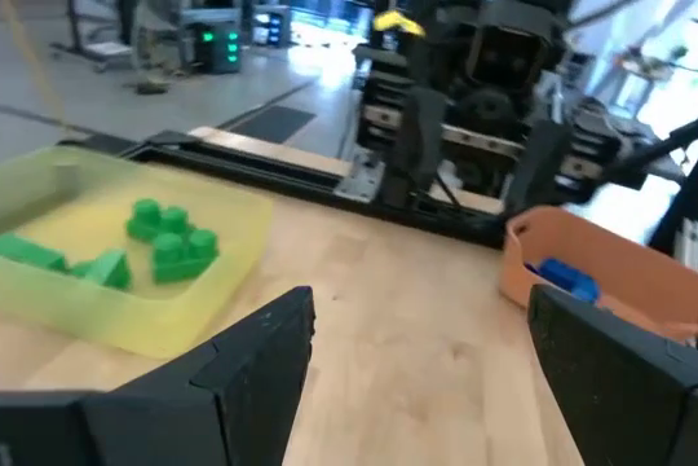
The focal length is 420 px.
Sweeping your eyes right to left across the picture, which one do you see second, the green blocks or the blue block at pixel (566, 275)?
The green blocks
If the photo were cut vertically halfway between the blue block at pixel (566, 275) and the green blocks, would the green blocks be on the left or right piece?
Left
